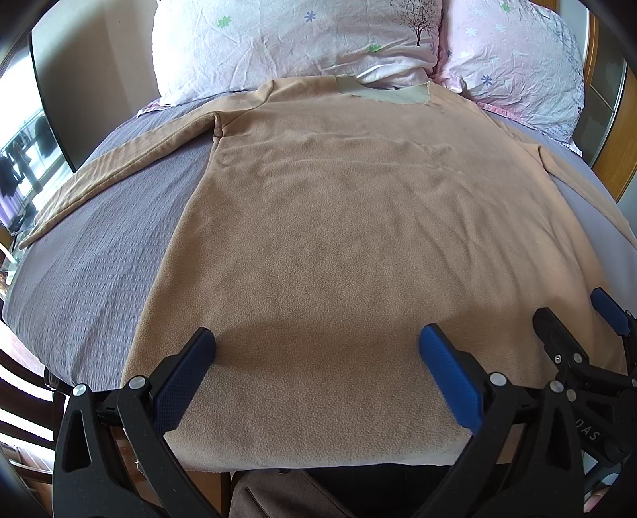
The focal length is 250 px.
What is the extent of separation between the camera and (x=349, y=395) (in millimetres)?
97

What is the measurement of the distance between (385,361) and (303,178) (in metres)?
0.14

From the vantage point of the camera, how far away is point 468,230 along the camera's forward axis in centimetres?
15.1

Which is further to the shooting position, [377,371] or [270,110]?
[270,110]

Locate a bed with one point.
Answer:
[92,255]

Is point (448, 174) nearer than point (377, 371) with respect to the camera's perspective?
No

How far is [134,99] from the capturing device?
0.44 meters

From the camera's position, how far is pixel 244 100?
0.914 feet

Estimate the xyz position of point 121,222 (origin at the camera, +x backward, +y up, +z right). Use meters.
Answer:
(-0.167, 0.033, -0.175)

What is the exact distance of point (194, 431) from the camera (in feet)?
0.28

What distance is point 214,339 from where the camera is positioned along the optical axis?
0.351ft

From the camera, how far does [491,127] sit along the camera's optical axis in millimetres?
273

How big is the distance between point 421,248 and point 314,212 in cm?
7.2

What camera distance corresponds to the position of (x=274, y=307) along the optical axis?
121mm

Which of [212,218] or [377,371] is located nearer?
[377,371]

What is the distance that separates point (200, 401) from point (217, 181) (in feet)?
0.51

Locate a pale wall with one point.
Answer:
(96, 72)

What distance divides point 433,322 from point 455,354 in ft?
0.12

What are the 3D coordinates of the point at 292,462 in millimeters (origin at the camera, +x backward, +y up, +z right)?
(-80, -89, -11)
